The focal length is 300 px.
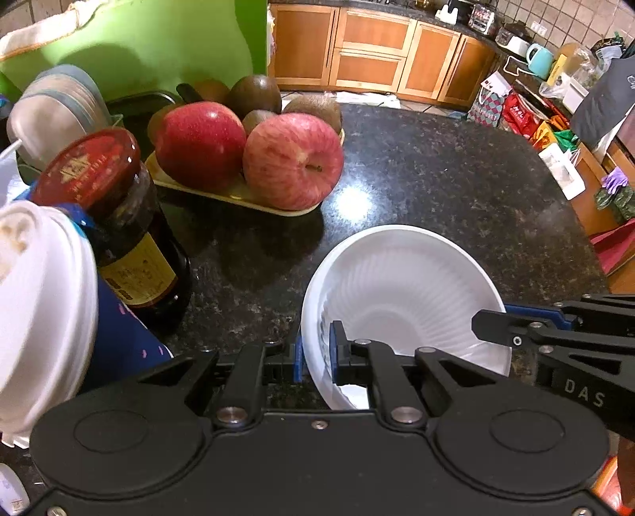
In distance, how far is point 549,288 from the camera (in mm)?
255

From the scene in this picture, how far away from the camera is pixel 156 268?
0.157 meters

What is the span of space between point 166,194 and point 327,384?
0.783 feet

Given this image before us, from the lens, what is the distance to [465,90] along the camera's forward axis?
2163 millimetres

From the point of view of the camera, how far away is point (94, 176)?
10.1 cm

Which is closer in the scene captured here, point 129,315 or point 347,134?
point 129,315

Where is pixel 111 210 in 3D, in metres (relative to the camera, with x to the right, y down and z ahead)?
(-0.093, -0.021, 0.107)

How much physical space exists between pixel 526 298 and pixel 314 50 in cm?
231.4

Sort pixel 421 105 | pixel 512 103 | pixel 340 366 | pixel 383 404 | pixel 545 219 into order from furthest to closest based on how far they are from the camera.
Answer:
1. pixel 421 105
2. pixel 512 103
3. pixel 545 219
4. pixel 340 366
5. pixel 383 404

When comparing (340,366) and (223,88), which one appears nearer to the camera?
(340,366)

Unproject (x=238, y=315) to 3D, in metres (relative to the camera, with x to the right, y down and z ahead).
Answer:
(-0.061, 0.042, 0.211)

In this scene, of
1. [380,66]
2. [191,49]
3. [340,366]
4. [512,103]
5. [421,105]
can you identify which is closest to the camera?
[340,366]

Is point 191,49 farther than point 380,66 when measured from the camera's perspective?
No

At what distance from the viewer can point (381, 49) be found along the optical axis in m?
1.870

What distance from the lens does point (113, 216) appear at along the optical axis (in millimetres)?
109

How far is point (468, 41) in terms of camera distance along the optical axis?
5.603ft

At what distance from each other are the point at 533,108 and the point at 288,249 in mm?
2016

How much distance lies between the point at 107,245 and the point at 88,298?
51mm

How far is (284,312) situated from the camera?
0.216 metres

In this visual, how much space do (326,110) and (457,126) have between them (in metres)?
0.235

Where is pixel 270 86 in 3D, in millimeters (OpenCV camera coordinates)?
(-56, -189, 284)

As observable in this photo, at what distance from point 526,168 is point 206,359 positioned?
481 mm

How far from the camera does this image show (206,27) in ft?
0.778
